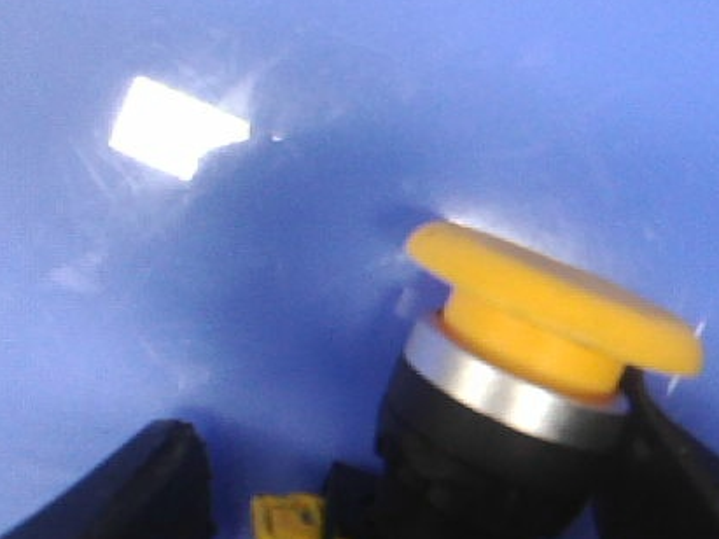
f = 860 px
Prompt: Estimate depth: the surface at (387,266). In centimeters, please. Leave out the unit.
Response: 12.3

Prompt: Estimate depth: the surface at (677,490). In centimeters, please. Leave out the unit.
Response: 9.5

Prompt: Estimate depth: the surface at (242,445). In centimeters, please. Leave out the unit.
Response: 12.5

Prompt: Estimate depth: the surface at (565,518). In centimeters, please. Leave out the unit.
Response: 10.2

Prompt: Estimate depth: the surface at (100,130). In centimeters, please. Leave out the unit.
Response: 12.1

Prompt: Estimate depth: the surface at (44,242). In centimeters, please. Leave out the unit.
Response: 12.2

